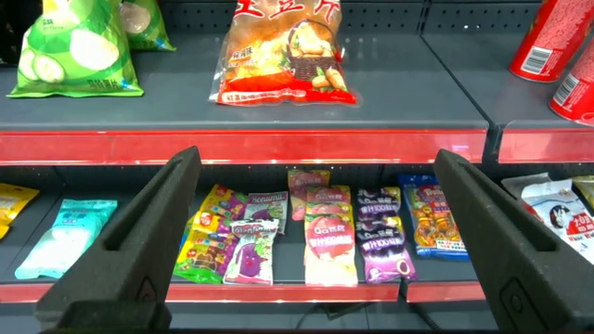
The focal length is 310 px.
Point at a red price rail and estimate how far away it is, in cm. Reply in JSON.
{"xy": [241, 147], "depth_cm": 35.0}
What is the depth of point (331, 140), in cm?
35.1
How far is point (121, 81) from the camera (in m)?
0.39
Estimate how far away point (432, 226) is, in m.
0.70
